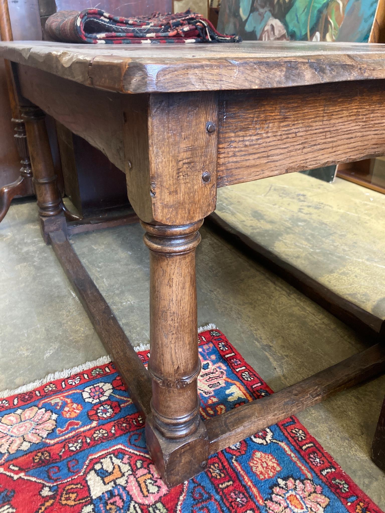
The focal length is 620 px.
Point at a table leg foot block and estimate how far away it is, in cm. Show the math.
Location: (177, 453)
Opposite edges: (146, 441), (207, 464)
Size in pixels = sqrt((207 - 146)^2 + (464 - 441)^2) = 65 px
Physical size ≈ 11.7 cm
Depth = focal length * physical size / size in pixels = 620 * 11.7 / 65 = 111.6 cm
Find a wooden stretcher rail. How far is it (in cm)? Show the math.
Location: (105, 323)
Opposite edges: (54, 232), (150, 411)
Size in pixels = sqrt((150 - 54)^2 + (411 - 232)^2) = 203 px
Physical size ≈ 48.2 cm
Depth = focal length * physical size / size in pixels = 620 * 48.2 / 203 = 147.2 cm
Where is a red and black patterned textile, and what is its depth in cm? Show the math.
Location: (131, 28)
Opposite edges: (45, 25), (241, 39)
Size in pixels = sqrt((241 - 45)^2 + (39 - 25)^2) = 196 px
Physical size ≈ 50.0 cm
Depth = focal length * physical size / size in pixels = 620 * 50.0 / 196 = 158.2 cm
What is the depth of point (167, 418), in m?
1.10
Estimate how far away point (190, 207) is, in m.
0.92
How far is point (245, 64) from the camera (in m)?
0.83
